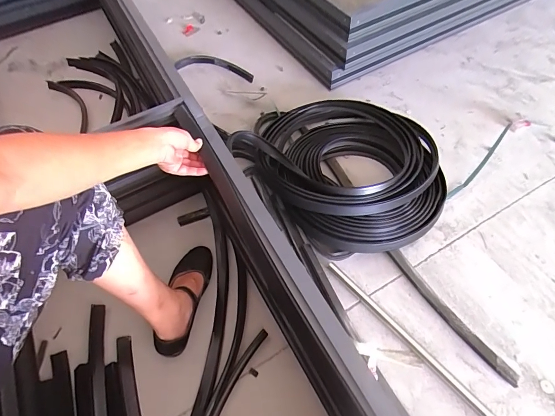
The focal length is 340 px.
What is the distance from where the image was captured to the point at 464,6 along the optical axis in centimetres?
115.0

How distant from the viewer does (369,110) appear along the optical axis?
41.62 inches

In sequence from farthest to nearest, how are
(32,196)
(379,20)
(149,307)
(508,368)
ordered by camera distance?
(379,20), (508,368), (149,307), (32,196)

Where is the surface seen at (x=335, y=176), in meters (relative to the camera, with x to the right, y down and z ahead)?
(0.170, -0.094, 0.986)

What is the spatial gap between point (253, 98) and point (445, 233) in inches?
28.88

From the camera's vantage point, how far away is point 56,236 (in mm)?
465

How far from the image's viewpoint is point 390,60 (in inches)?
46.01

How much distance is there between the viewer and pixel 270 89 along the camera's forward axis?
1203 millimetres

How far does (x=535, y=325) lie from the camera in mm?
739

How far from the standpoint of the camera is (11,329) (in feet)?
1.39

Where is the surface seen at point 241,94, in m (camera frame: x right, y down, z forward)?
(-0.128, -0.398, 1.173)

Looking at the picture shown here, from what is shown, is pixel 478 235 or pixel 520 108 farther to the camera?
pixel 520 108

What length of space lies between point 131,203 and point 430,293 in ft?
2.65

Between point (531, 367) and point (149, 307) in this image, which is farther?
point (531, 367)

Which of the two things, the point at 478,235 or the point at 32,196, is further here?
the point at 478,235

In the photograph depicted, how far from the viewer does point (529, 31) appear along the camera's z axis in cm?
129.2

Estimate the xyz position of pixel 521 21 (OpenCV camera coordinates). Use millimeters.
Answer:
(956, -731, 1322)

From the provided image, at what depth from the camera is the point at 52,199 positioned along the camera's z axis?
1.388ft

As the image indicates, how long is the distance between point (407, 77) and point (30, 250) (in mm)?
1168

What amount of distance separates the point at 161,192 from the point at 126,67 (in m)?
0.63

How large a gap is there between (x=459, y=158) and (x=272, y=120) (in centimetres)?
56.9

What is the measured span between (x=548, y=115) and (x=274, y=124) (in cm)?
85.3

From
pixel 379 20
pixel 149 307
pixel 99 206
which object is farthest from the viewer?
pixel 379 20
